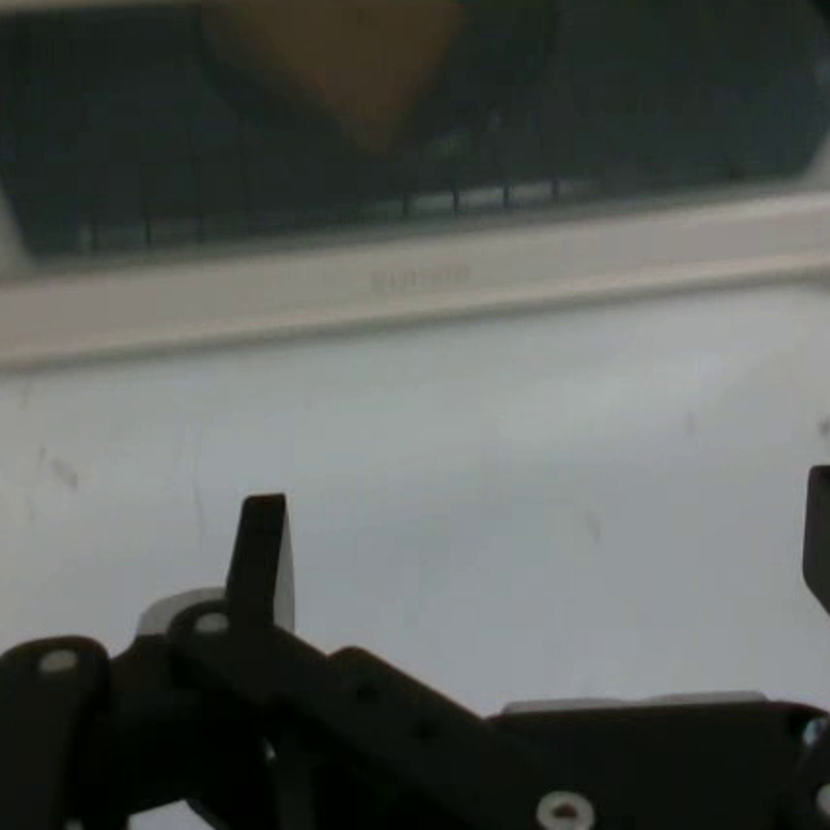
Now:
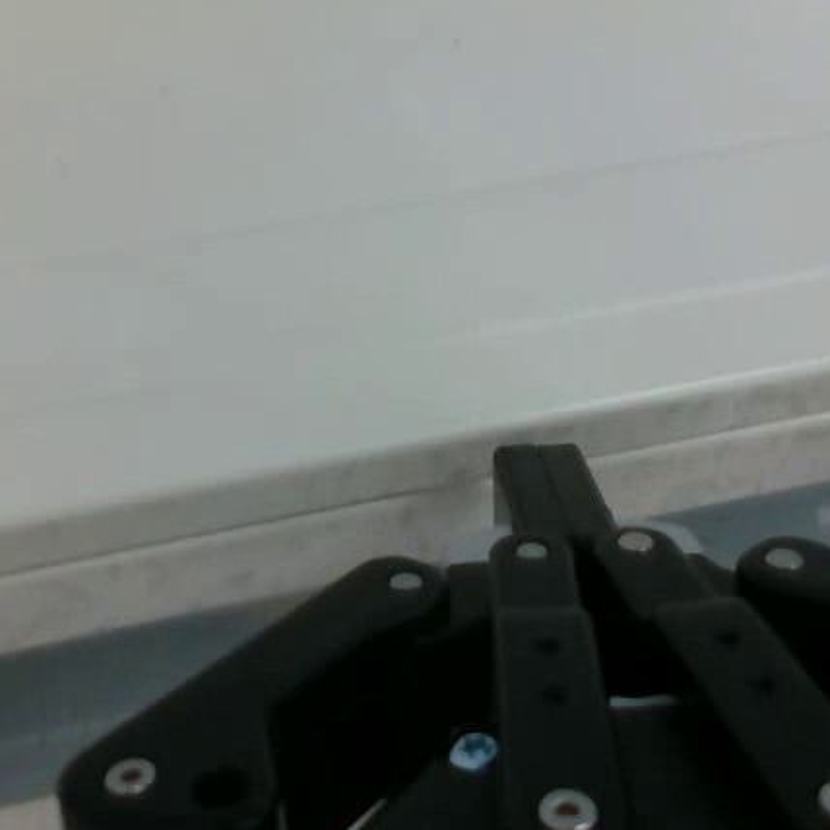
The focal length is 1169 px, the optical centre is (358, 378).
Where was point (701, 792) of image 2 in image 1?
on the gripper
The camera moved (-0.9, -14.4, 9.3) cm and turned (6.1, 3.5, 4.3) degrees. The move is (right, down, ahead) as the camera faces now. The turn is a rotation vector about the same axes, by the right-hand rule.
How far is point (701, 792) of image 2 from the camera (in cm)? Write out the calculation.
Match in image 1: it moves with the camera, so can't triangulate
Depth ~ 10.5 cm
